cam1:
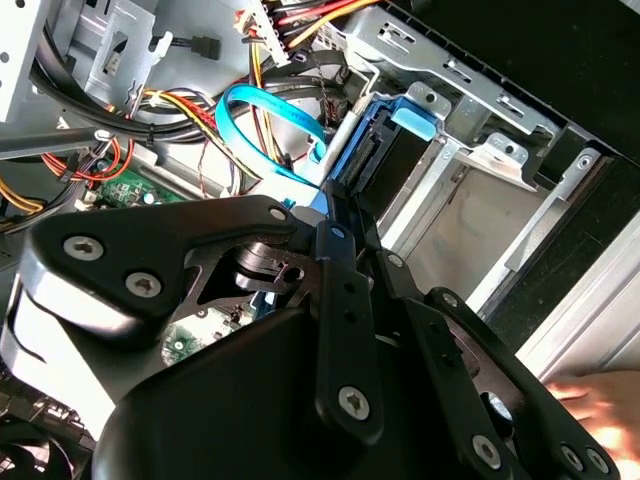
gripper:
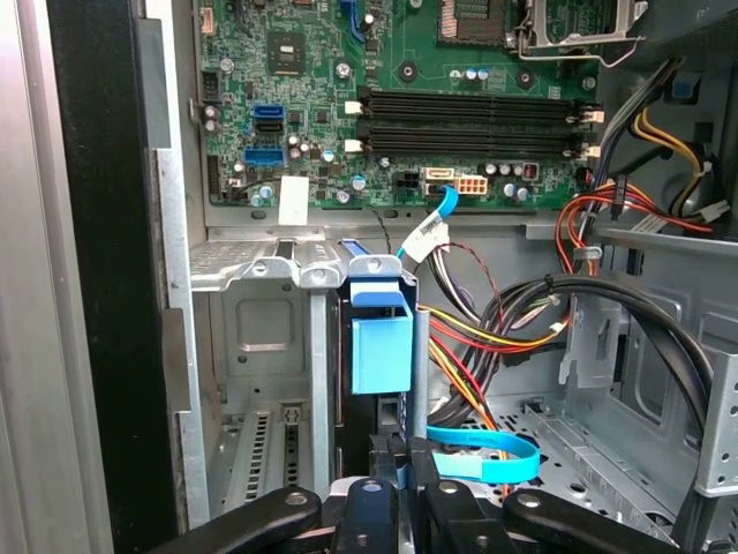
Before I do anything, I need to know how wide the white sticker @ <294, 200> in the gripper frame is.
around 0.5 inches
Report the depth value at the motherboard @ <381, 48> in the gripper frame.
around 10.5 inches
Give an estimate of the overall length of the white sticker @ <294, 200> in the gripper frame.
around 0.9 inches
